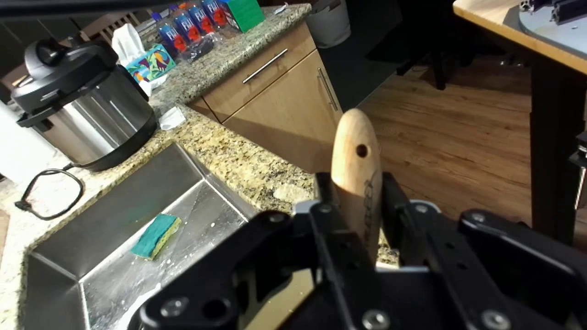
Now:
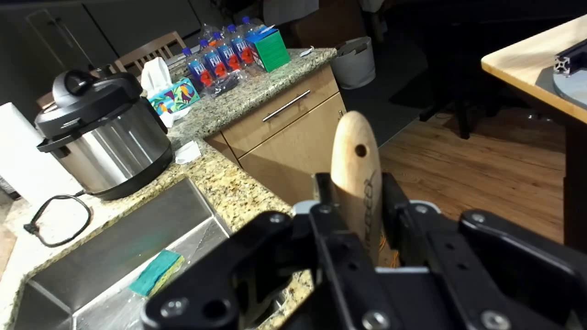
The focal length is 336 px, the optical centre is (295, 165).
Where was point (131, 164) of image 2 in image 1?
[116, 133]
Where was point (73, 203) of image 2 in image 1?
[62, 177]
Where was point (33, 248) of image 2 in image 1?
[29, 223]
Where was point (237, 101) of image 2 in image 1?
[215, 64]
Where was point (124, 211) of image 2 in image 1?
[116, 180]
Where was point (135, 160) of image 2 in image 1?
[119, 129]
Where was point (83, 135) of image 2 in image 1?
[64, 107]
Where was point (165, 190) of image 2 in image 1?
[154, 156]
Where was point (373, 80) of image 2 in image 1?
[349, 37]
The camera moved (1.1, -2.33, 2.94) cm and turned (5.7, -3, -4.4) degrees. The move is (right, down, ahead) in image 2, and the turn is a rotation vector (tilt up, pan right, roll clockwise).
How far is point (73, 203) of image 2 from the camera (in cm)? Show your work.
Same point in image 1: (62, 177)
Lens distortion: small
Without the rotation = (62, 177) rotated by (-5.7, 3, 4.4) degrees = (84, 193)
Parallax in x = 84 − 73 = 11 px
Pixels from centre = 84 − 295 = -211 px
Depth = (focal length × move right − pixels from centre × move ahead) / parallax = (336 × 1.1 − (-211) × 2.94) / 11 = (369.6 − (-620.34)) / 11 = 989.94 / 11 = 90.0 cm
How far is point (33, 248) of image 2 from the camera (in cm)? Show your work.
Same point in image 1: (29, 223)
Lens distortion: small
Without the rotation = (29, 223) rotated by (-5.7, 3, 4.4) degrees = (47, 235)
Parallax in x = 47 − 33 = 14 px
Pixels from centre = 47 − 295 = -248 px
Depth = (focal length × move right − pixels from centre × move ahead) / parallax = (336 × 1.1 − (-248) × 2.94) / 14 = (369.6 − (-729.12)) / 14 = 1098.72 / 14 = 78.5 cm
